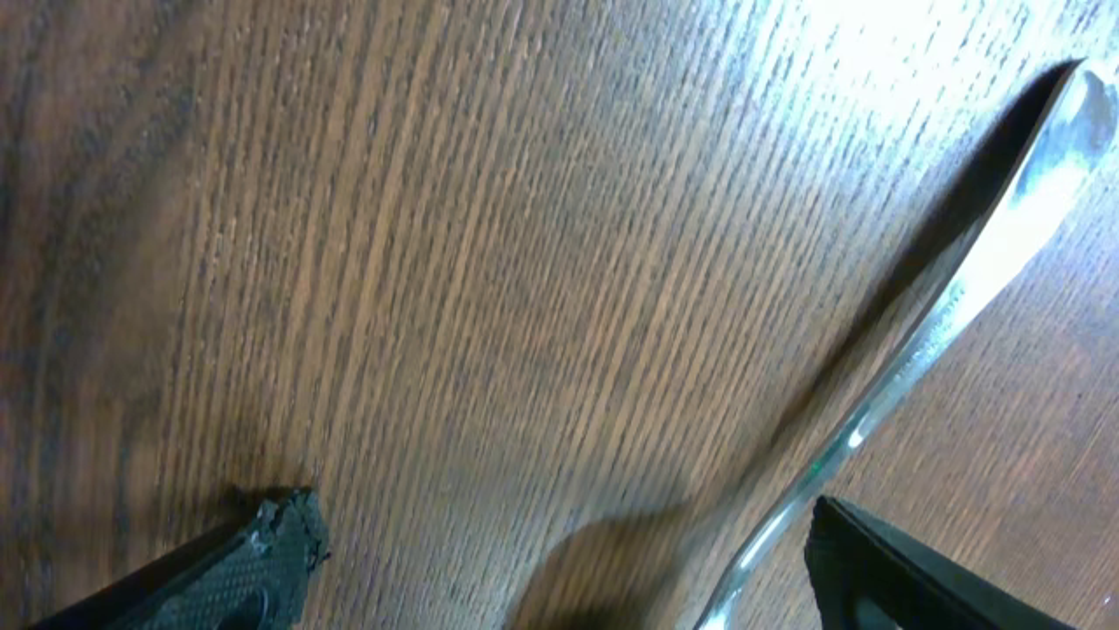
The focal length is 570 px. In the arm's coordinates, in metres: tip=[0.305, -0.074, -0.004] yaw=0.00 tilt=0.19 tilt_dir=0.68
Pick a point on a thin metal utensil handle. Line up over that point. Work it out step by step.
Thin metal utensil handle: pixel (1074, 132)
Spot straight below the gripper: (544, 483)
Gap right in the image ≈ 0.095 m
Gap up in the image ≈ 0.063 m
Image right, in the arm's axes = (cos(yaw), sin(yaw)) = (cos(0.00), sin(0.00)) = (1.000, 0.000)
Image up, in the arm's axes = (-sin(yaw), cos(yaw)) = (0.000, 1.000)
Move = gap right × image right + gap up × image up = 0.095 × (1.000, 0.000) + 0.063 × (0.000, 1.000) = (0.095, 0.063) m
Target = tip + move = (0.305, -0.074) + (0.095, 0.063) = (0.400, -0.011) m
Length of the move = √(0.095² + 0.063²) = 0.114 m
Lined up to begin with (within 0.02 m)? 0.114 ≥ 0.02, so no
